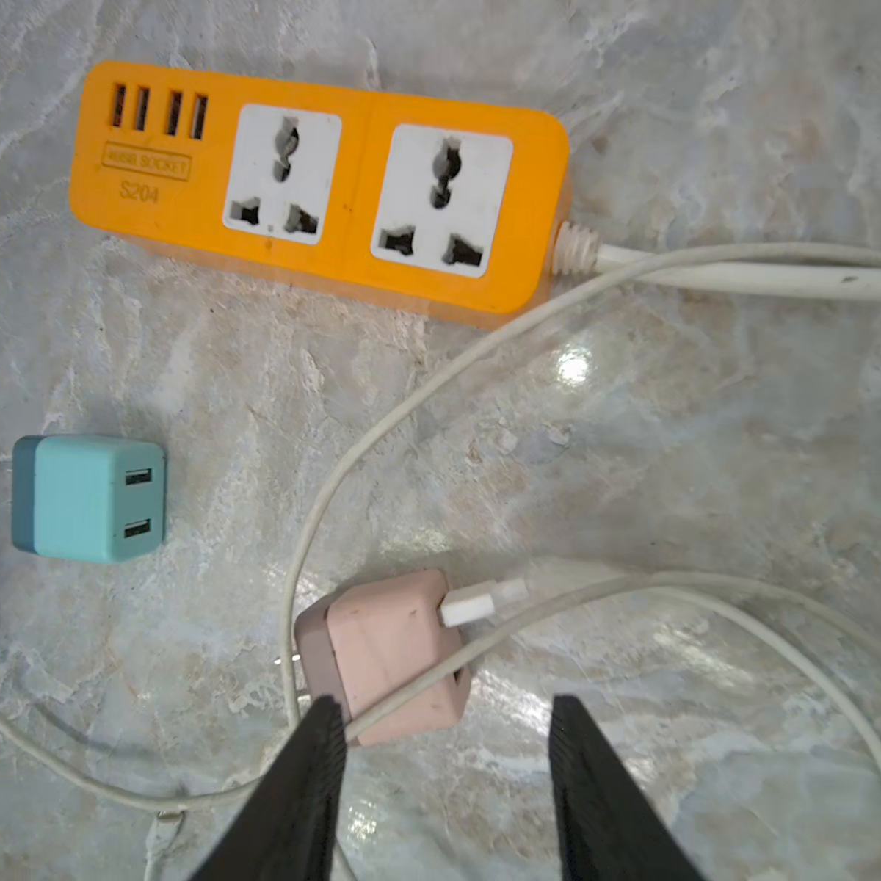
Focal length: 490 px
Query: Check the distance from my fingertips to the pink plug adapter at pixel (373,634).
Result: Looks like 5.7cm.
Query: I need the offset from my fingertips to the orange power strip at pixel (388,200) along my own left/right, up/down and forward/back axes.
Result: To get to the orange power strip at pixel (388,200): 1.9cm left, 8.3cm up and 8.7cm forward.
